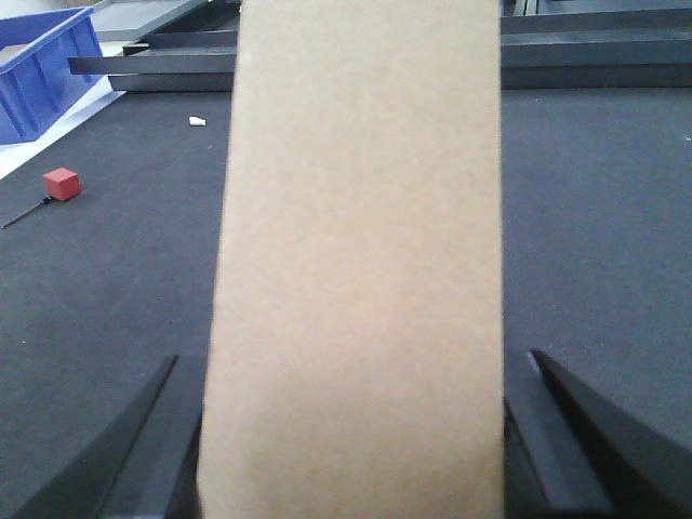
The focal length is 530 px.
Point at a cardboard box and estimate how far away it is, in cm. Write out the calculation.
Position in the image: (357, 216)
Opposite edges: (218, 259), (501, 259)
Span in pixels = 501 - 218 = 283 px
Physical span ≈ 4.8 cm
Depth = focal length * physical span / span in pixels = 530 * 4.8 / 283 = 9.0 cm
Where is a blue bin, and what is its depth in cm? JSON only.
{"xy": [43, 70], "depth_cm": 117.8}
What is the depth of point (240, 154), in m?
0.095
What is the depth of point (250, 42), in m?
0.099
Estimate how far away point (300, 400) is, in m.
0.088
